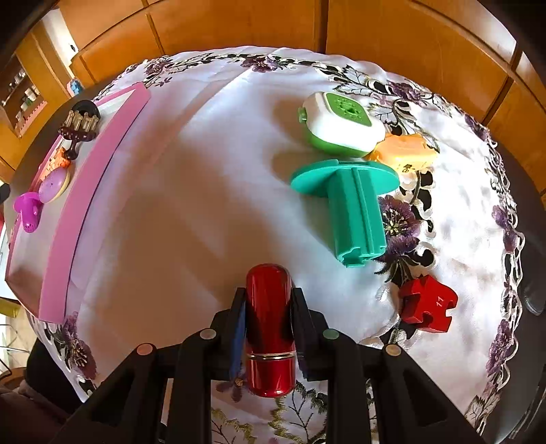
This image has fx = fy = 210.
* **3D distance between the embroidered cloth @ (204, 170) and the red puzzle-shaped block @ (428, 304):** 189 mm
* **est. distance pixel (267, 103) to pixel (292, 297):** 188 mm
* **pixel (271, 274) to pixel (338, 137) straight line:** 100 mm
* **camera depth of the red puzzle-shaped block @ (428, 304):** 98 mm
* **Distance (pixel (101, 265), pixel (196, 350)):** 131 mm
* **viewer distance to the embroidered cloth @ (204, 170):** 158 mm
